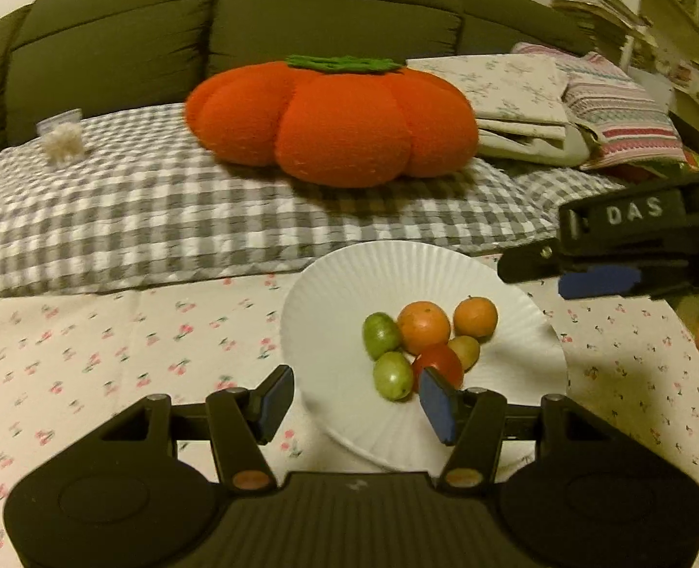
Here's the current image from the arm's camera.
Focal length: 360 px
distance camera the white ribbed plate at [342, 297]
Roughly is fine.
The white ribbed plate at [342, 297] sits about 280 mm away.

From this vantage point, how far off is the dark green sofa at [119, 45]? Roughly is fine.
Around 551 mm.

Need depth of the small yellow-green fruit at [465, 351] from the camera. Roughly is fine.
The small yellow-green fruit at [465, 351] sits about 251 mm away.

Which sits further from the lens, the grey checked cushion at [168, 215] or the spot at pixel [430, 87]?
The spot at pixel [430, 87] sits farther back.

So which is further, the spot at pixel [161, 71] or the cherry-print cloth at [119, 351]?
The spot at pixel [161, 71], I'd say.

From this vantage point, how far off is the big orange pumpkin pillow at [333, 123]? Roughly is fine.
The big orange pumpkin pillow at [333, 123] sits about 300 mm away.

